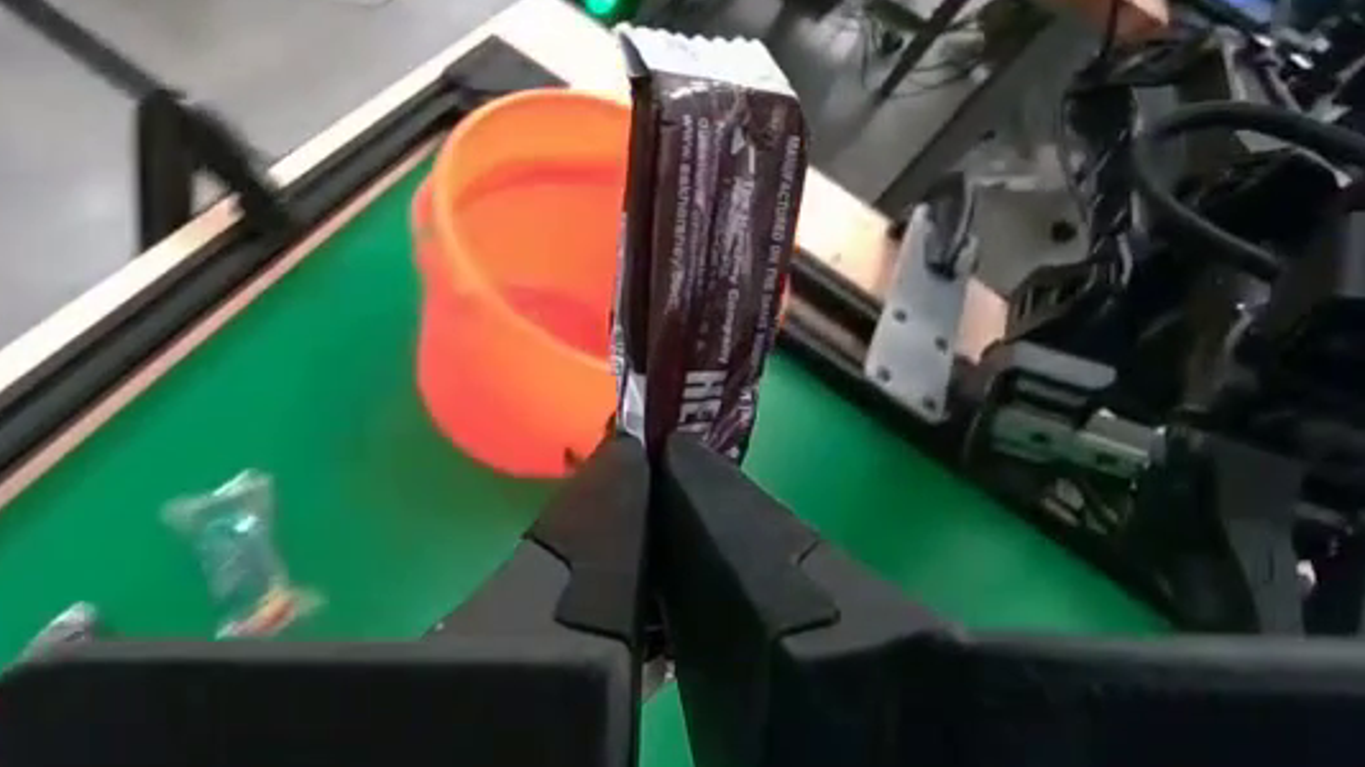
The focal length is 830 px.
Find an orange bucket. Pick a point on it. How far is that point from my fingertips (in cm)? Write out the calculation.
Where the fingertips would meet: pixel (657, 476), depth ≈ 11.0 cm
Orange bucket: pixel (522, 272), depth ≈ 38.8 cm
Ahead = object depth - fingertip depth = 38.8 - 11.0 = 27.8 cm
Right of the fingertips ≈ -3.7 cm
Down from the fingertips ≈ -4.7 cm
Straight-line distance = √(ahead² + right² + down²) = √(27.8² + (-3.7)² + (-4.7)²) = 28.4 cm
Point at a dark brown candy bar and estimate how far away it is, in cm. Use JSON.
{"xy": [704, 249], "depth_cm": 9.9}
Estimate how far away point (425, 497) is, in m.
0.352
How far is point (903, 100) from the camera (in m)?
2.341
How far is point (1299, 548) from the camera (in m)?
0.257
